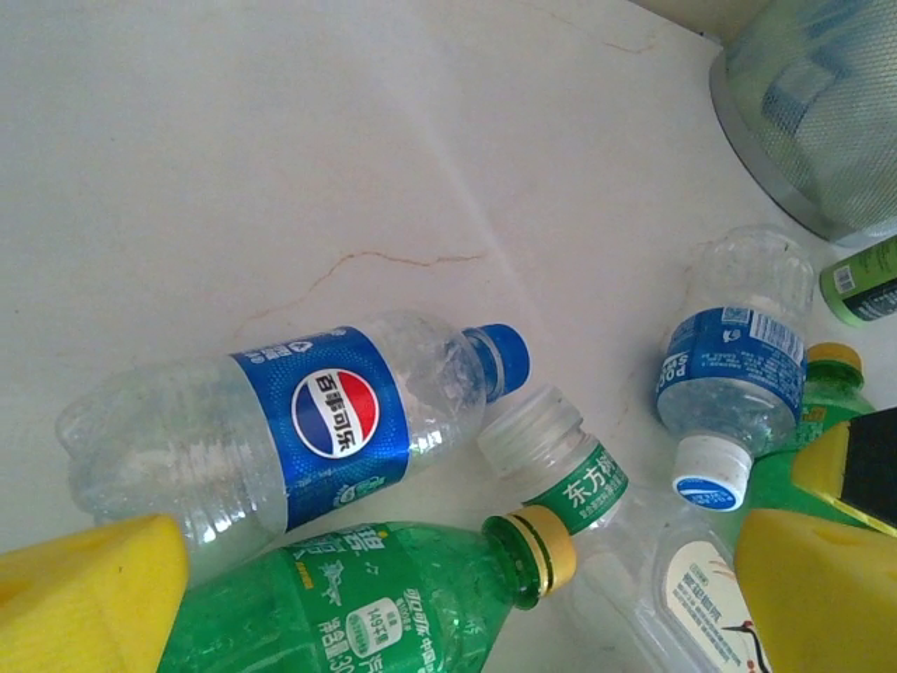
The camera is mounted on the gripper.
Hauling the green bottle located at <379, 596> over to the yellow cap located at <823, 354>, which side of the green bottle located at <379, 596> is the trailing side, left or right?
left
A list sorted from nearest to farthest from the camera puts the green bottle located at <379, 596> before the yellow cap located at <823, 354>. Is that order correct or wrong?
correct
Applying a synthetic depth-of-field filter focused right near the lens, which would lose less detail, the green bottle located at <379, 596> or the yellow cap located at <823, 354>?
the green bottle
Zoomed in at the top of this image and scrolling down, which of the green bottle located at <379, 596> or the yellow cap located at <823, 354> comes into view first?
the yellow cap
